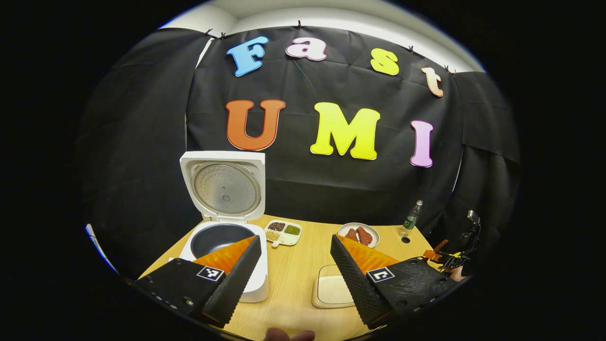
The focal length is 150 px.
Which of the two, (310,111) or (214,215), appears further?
(310,111)

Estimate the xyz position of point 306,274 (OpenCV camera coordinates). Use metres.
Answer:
(0.013, 0.362, 0.373)

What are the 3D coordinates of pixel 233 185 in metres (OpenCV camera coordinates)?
(-0.179, 0.037, 0.363)

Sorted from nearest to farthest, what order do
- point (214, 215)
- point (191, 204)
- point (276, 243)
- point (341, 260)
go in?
point (341, 260) → point (214, 215) → point (276, 243) → point (191, 204)

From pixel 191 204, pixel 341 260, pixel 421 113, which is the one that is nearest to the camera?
pixel 341 260

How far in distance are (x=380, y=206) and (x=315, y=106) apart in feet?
2.310

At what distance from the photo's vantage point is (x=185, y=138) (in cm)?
63.3

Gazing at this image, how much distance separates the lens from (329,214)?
78.8 cm

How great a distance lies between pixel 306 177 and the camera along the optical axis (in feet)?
2.467

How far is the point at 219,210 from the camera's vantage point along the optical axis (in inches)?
15.71

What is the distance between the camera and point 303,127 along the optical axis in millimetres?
699

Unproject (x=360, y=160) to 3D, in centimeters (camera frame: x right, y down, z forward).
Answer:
(29.0, -6.9, 71.0)

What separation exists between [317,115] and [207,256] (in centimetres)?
72.8

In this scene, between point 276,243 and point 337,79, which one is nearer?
point 276,243

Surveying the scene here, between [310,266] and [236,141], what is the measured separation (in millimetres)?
715

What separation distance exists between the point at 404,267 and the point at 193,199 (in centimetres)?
47.8

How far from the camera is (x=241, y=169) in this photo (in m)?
0.340

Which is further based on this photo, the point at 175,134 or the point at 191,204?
the point at 191,204

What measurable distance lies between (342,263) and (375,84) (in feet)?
2.785

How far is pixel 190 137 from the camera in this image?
657 mm

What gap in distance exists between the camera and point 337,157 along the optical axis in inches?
28.40

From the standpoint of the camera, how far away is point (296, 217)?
805 mm

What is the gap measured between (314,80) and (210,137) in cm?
63.5
